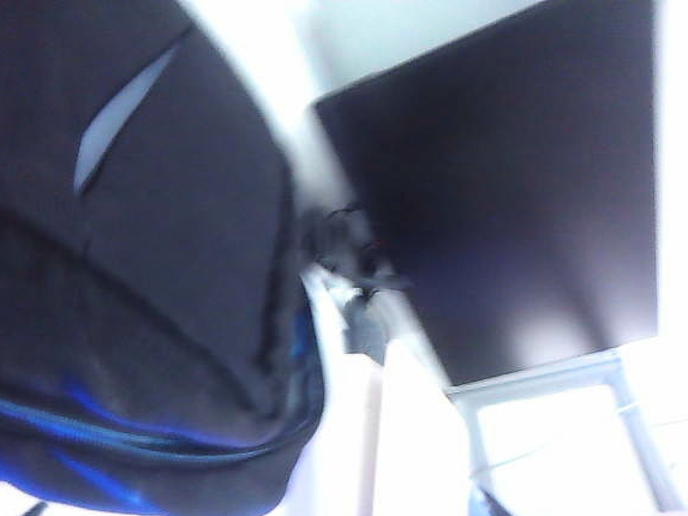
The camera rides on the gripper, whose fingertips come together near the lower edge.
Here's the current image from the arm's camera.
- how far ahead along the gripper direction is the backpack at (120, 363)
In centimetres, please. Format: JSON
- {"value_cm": 8.4}
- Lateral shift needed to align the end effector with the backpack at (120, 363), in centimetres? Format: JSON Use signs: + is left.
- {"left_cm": 5.7}
